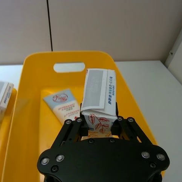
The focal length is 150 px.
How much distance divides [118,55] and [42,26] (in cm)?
25.0

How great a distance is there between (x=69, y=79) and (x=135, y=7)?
0.26 meters

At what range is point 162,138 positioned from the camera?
318 millimetres

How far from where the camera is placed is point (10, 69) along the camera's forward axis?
0.44 m

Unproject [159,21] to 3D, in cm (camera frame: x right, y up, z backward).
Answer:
(19.9, 20.4, -42.6)

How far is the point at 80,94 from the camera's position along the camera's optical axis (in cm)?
39.2

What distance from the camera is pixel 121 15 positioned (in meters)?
0.40

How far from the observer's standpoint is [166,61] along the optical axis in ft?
1.77

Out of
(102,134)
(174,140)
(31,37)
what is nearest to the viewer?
(102,134)

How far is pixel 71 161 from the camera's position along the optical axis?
0.332 ft

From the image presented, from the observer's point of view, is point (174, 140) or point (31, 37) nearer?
point (174, 140)

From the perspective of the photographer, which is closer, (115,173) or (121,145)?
(115,173)

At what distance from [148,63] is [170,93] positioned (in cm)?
14.2

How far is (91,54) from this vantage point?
33.0 cm

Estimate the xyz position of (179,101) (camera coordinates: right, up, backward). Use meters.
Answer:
(0.244, -0.030, -0.403)

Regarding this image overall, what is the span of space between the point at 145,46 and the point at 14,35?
0.39 meters

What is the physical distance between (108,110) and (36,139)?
197mm

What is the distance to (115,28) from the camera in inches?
16.63

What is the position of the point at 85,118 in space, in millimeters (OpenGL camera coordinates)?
(-6, -28, -154)

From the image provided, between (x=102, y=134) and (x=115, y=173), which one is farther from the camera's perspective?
(x=102, y=134)

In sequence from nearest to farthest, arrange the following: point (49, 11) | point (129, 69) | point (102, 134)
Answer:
point (102, 134), point (49, 11), point (129, 69)

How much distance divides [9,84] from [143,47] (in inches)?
16.13

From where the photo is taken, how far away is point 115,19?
404 millimetres
